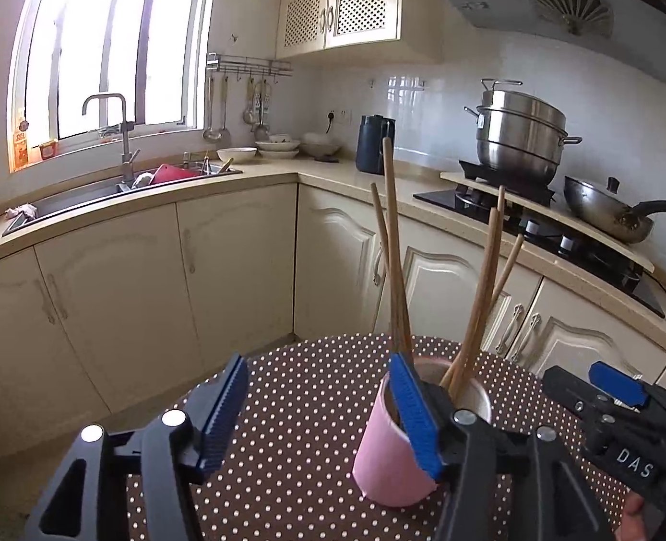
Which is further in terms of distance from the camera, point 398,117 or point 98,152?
point 398,117

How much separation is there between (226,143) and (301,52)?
59.2 centimetres

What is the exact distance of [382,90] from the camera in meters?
1.274

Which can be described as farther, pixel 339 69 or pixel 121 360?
pixel 339 69

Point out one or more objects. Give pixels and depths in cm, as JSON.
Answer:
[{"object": "pink cup", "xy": [391, 463], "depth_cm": 16.3}, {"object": "steel pot", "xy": [521, 132], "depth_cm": 61.7}, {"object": "brown polka-dot cloth", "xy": [295, 492], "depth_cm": 19.8}, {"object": "tap", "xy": [124, 128], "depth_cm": 82.2}]

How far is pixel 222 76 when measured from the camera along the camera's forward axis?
1.126 metres

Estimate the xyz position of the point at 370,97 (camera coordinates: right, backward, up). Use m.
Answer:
(0.202, -1.337, 0.900)

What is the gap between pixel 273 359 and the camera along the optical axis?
340 millimetres

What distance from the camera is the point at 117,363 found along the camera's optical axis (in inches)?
28.88

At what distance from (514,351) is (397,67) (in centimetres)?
130.9

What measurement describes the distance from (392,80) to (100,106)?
1.377 m

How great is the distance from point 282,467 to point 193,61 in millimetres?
1577

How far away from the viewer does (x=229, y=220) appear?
875mm

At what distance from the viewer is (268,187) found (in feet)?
3.056

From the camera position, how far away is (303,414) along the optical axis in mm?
276

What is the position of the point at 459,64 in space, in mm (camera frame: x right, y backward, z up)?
(551, -954, 884)

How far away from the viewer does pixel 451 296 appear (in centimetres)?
71.4
